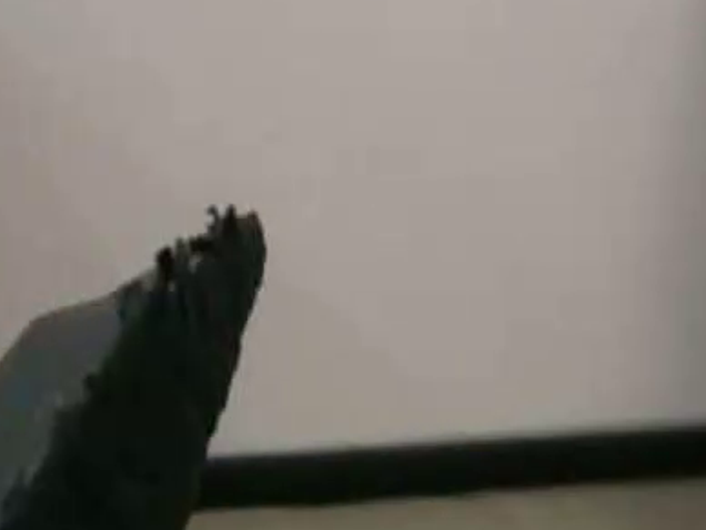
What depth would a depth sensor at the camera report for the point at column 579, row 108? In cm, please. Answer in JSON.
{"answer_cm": 89.5}

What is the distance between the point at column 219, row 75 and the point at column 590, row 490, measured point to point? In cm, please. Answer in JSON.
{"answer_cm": 50.5}

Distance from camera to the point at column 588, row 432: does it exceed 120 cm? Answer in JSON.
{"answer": false}

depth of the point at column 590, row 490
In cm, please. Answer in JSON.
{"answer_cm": 93.1}

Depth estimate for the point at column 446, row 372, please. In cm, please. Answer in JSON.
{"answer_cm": 98.3}

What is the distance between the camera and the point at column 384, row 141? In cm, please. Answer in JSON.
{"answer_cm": 93.9}

